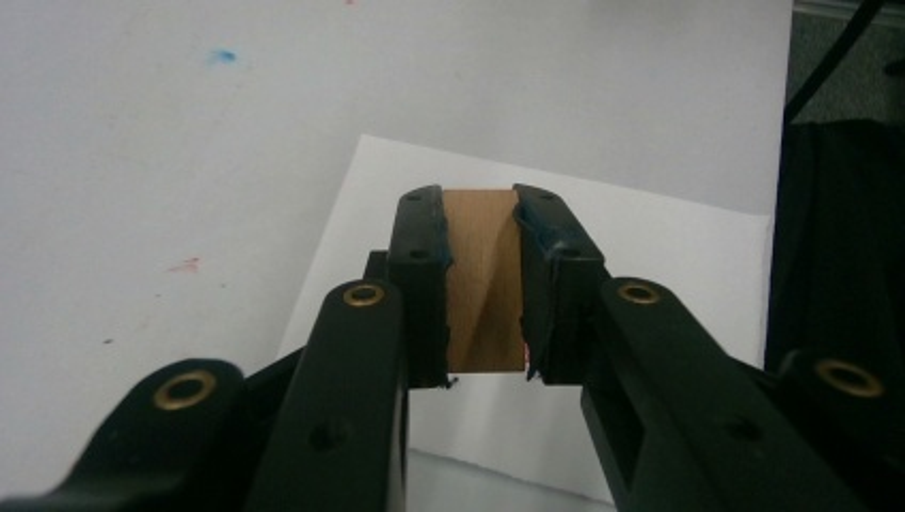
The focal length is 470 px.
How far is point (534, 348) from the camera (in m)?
0.094
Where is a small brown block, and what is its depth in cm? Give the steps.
Pixel: (485, 280)
Edges: (482, 190), (487, 371)
Span in pixels = sqrt((487 - 482)**2 + (371 - 190)**2) = 181 px
Actual span ~ 4.2 cm
Distance from the camera = focal length * actual span / span in pixels = 470 * 4.2 / 181 = 10.9 cm
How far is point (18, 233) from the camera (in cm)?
17.6
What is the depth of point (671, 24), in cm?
19.0
